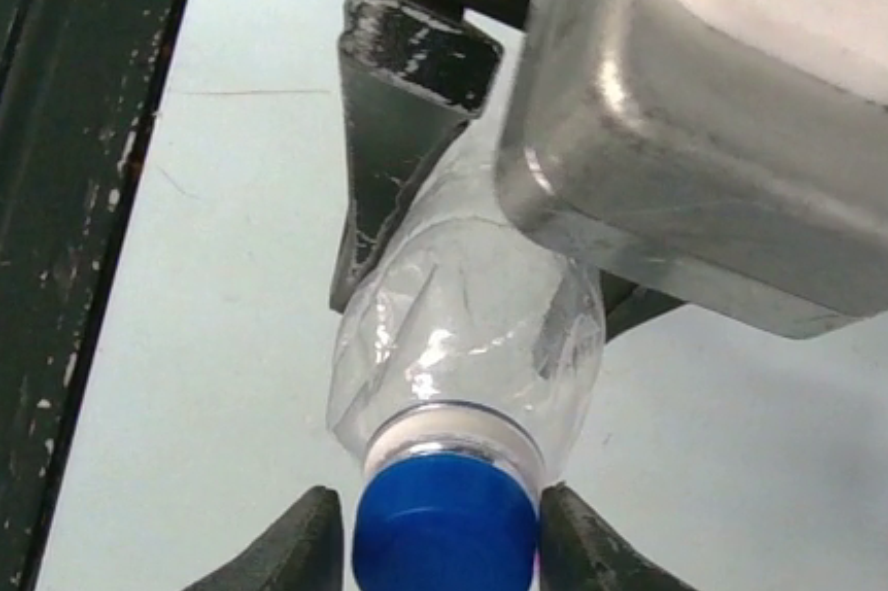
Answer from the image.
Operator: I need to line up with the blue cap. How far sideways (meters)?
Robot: right by 0.002
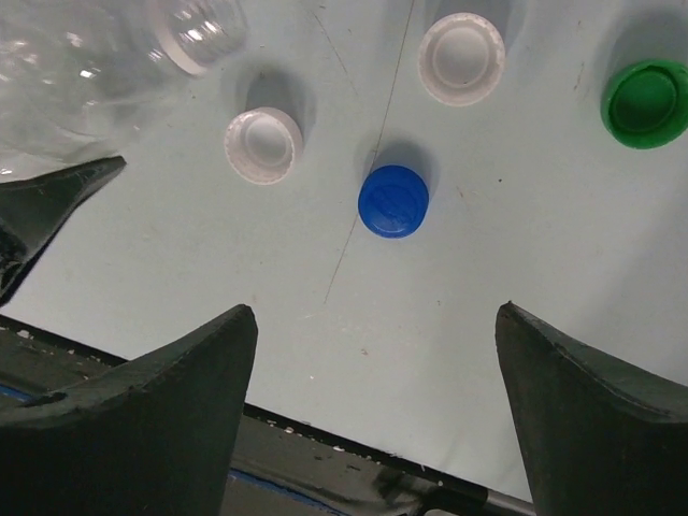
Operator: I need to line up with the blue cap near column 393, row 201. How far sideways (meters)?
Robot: right by 0.008
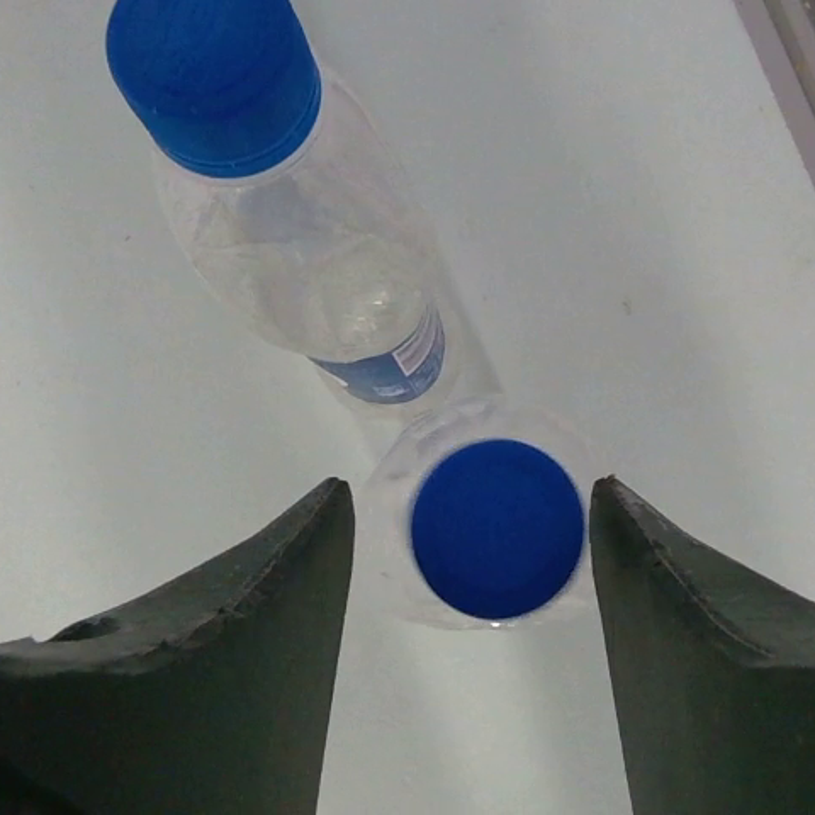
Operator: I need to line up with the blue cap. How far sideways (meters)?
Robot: left by 0.039
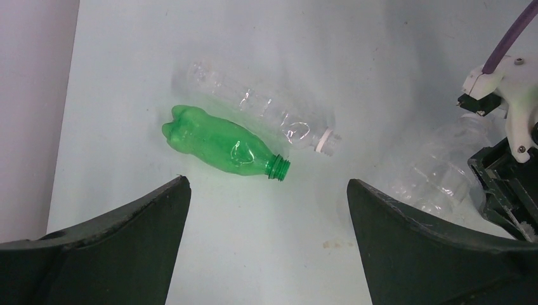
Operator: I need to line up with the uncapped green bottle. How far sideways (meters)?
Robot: left by 0.054
